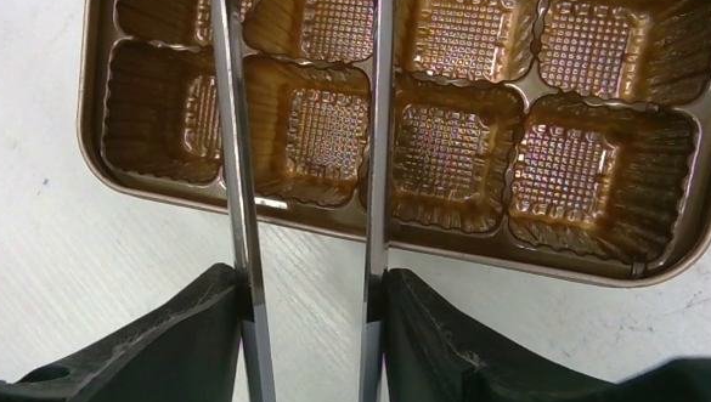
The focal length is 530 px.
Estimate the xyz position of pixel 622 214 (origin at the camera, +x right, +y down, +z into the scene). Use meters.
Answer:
(0.086, 0.004, 0.176)

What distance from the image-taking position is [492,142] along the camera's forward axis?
7.48 inches

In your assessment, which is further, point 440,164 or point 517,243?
point 440,164

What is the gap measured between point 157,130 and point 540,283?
6.02 inches

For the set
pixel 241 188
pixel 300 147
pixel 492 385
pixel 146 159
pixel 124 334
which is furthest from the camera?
pixel 300 147

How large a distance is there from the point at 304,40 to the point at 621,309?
0.498 feet

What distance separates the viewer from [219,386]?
0.364 feet

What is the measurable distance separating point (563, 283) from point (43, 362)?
0.767ft

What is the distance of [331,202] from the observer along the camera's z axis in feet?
0.551

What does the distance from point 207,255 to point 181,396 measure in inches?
5.67

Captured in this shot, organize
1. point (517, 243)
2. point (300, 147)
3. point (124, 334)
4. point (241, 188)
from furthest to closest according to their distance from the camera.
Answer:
point (300, 147) → point (517, 243) → point (241, 188) → point (124, 334)

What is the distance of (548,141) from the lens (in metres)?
0.188

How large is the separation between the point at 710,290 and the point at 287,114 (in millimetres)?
164

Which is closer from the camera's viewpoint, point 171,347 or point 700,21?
point 171,347

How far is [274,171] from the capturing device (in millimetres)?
201

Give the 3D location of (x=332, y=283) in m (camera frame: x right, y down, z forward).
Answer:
(-0.010, 0.033, 0.213)

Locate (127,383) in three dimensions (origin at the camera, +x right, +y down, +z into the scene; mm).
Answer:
(-29, 23, 64)

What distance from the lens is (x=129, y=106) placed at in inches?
6.88

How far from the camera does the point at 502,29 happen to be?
187mm

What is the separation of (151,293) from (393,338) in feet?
0.470

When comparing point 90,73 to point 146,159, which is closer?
point 90,73

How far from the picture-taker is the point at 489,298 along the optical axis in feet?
0.667

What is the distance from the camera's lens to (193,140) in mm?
208
